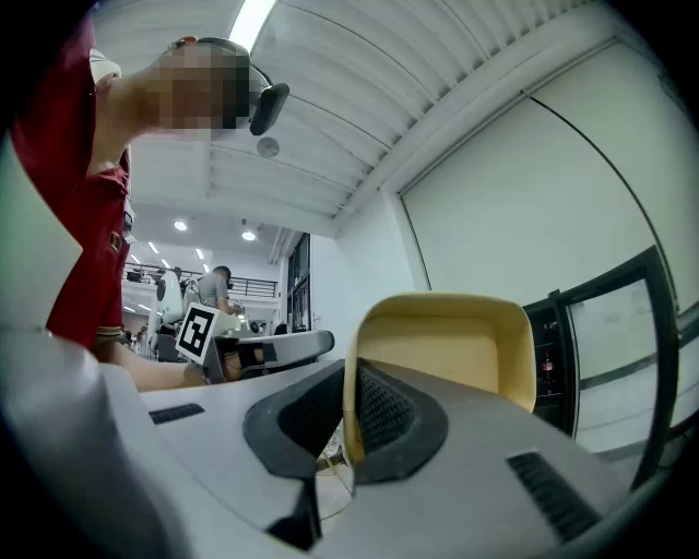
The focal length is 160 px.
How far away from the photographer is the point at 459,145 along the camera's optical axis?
3.846 feet

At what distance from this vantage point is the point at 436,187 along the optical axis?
1.437m

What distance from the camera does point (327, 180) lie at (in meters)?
1.957

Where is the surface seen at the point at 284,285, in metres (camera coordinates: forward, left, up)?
(6.095, 2.593, -0.264)

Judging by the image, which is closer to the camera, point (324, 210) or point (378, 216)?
point (378, 216)

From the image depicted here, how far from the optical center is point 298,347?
169 millimetres

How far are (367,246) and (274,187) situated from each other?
4.928 ft

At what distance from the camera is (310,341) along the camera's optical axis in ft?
0.576

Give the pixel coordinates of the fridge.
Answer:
(595,339)

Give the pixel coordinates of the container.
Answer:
[459,344]

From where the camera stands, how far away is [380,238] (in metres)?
1.767

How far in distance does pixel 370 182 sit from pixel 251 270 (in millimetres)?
6174

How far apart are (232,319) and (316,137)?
6.555ft

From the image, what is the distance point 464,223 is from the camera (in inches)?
47.08

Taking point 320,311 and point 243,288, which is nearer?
point 320,311

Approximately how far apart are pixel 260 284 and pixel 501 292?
710.1cm

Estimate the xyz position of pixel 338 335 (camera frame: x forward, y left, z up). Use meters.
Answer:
(2.247, 0.191, -0.807)

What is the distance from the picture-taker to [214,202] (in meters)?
1.712

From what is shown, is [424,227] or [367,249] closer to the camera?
[424,227]
